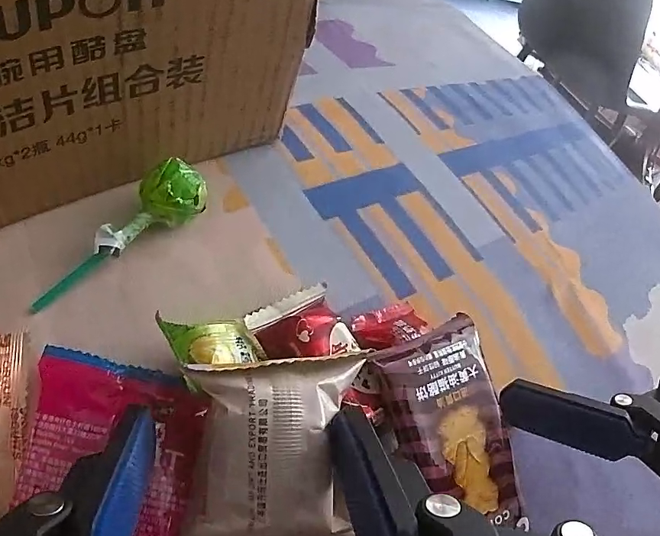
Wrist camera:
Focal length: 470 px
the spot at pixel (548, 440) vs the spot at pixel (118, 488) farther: The spot at pixel (548, 440)
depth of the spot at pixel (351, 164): 8.7 inches
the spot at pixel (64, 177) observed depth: 6.0 inches
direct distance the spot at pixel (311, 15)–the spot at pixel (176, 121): 2.6 inches
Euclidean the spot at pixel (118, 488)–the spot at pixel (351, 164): 7.1 inches
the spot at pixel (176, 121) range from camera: 6.5 inches
